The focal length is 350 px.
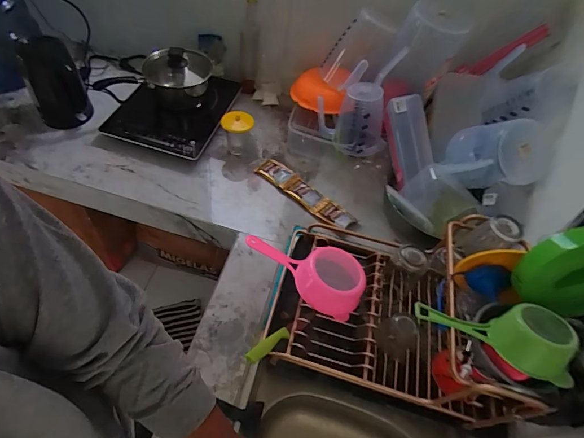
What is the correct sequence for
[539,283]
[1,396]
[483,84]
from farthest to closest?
[483,84]
[539,283]
[1,396]

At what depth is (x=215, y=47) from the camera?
108.6 centimetres

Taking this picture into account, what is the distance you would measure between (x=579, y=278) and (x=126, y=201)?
2.811 feet

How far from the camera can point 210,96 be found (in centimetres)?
108.6

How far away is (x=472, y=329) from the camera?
0.49 m

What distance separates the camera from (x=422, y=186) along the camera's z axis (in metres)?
0.79

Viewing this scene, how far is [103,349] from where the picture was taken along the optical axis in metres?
0.31

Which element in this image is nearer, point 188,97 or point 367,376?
point 367,376

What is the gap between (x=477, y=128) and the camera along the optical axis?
800 millimetres

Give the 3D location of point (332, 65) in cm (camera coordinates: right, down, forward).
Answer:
(10.4, -41.1, 96.3)

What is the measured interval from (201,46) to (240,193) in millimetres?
556

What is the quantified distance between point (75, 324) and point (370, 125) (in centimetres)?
72.8

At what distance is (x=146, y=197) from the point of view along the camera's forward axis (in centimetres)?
83.6

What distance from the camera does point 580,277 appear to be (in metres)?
0.48

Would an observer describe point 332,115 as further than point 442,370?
Yes

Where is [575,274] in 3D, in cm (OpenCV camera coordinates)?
(35.0, 6.9, 48.0)

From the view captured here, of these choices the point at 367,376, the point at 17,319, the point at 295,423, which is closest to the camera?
the point at 17,319

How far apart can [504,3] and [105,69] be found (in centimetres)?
112.3

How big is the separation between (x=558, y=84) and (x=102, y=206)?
3.496ft

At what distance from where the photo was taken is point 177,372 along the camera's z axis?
38.7 centimetres

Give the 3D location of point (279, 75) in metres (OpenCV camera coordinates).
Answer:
(-0.043, -0.437, 1.079)

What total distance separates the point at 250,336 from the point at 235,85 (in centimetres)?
78.9
